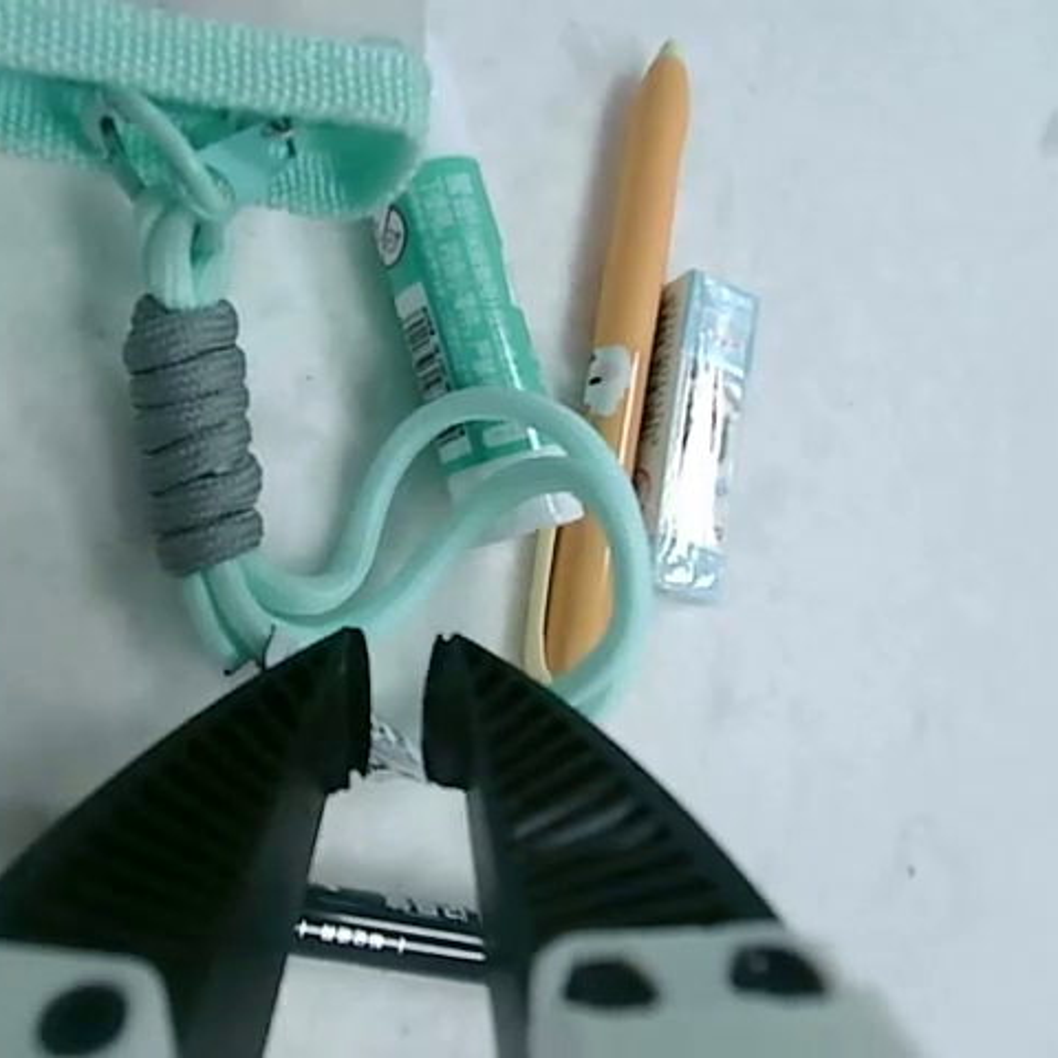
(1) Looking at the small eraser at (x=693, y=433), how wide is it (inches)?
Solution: approximately 0.6in
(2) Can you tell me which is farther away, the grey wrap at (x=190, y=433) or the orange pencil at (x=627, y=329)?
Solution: the orange pencil
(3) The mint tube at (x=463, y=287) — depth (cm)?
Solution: approximately 14.9cm
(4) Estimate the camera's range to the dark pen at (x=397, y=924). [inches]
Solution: approximately 5.4in
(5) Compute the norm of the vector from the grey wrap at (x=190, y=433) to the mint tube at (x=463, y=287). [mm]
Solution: approximately 48mm
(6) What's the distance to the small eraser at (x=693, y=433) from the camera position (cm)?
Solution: approximately 17.3cm
